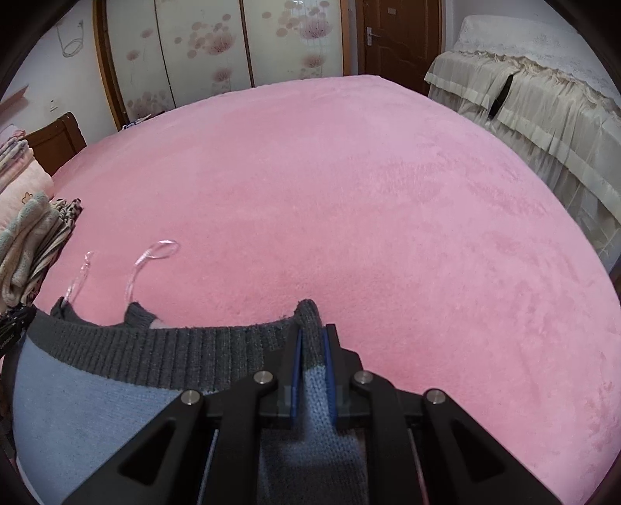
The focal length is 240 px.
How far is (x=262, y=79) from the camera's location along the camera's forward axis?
4.515 ft

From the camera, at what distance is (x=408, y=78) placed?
174.6 centimetres

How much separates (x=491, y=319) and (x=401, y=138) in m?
0.273

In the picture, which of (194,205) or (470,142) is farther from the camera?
(470,142)

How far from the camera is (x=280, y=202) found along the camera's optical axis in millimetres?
205

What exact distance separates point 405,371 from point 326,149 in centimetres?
26.0

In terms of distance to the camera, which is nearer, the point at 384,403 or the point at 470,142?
the point at 384,403

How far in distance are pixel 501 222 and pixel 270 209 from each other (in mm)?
216

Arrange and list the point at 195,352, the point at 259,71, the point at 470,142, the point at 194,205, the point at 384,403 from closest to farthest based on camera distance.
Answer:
the point at 384,403 → the point at 195,352 → the point at 194,205 → the point at 470,142 → the point at 259,71

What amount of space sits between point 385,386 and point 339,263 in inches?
3.77

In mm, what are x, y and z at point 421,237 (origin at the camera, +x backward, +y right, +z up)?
(-164, 82, 24)

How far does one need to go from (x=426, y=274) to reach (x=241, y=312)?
0.120 m

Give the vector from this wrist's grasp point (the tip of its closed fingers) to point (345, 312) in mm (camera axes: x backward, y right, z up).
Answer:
(-5, 18, 12)

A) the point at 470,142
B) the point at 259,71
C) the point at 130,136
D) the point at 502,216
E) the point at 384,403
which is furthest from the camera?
the point at 259,71

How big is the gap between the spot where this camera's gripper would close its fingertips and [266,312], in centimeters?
3.2

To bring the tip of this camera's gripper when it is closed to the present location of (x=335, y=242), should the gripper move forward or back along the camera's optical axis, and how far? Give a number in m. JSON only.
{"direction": "forward", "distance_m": 0.038}

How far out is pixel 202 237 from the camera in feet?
0.614

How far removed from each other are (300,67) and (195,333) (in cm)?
196.1

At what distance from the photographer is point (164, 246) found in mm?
187

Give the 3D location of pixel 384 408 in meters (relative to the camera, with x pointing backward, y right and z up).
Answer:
(-0.061, 0.022, -0.042)

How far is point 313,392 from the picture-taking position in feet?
0.293

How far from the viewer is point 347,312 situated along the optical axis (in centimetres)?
13.4

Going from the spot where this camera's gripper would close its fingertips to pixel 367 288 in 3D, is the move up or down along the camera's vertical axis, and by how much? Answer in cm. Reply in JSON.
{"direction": "up", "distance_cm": 2.5}

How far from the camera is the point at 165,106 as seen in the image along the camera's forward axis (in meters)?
1.418

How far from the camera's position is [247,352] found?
11.2 cm

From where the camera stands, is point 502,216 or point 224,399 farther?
point 502,216

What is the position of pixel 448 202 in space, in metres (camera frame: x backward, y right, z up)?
(-0.187, 0.125, 0.061)
